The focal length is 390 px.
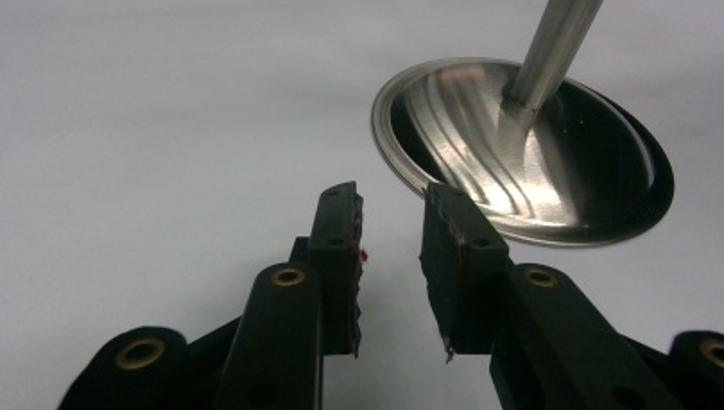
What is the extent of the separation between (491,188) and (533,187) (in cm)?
1.8

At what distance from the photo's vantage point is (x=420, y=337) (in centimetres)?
12.4

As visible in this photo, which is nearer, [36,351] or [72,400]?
[72,400]

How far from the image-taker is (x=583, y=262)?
149 mm

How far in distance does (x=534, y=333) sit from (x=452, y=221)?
0.098 feet

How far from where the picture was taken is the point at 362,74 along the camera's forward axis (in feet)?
0.76

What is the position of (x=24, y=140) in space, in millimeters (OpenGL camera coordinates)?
(-152, 29, -171)

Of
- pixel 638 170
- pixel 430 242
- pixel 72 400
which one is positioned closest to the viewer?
pixel 72 400

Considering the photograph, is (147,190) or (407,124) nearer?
(147,190)

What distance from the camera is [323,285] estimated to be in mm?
74

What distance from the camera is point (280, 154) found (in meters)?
0.18

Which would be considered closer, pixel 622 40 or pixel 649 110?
pixel 649 110

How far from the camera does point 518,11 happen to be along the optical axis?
0.32 m

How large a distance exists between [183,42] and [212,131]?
3.86 inches

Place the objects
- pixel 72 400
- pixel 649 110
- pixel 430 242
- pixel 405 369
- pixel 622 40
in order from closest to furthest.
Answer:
pixel 72 400 < pixel 430 242 < pixel 405 369 < pixel 649 110 < pixel 622 40

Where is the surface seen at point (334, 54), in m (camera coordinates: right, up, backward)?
(-0.018, 0.095, -0.245)

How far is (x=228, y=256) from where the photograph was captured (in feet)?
0.46

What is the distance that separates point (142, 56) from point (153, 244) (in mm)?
145

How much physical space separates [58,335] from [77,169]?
0.254 feet

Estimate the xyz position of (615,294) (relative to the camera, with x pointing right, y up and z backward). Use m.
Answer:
(0.091, -0.032, -0.140)

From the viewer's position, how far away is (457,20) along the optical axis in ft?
0.96

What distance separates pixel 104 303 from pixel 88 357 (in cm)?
1.7

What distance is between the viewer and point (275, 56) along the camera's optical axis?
0.24m
